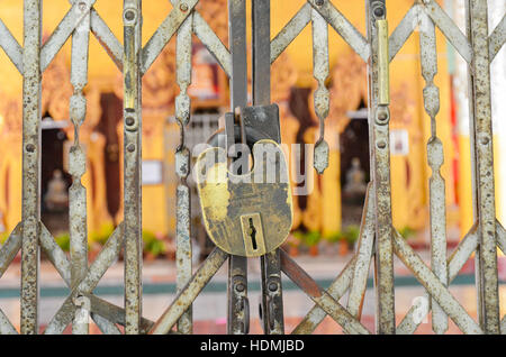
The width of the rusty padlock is 0.09 m.
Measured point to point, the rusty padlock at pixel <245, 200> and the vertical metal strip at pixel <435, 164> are 0.21 m apart.
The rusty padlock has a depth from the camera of 0.73 m.
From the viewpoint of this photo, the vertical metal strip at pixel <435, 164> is 0.79 m away.
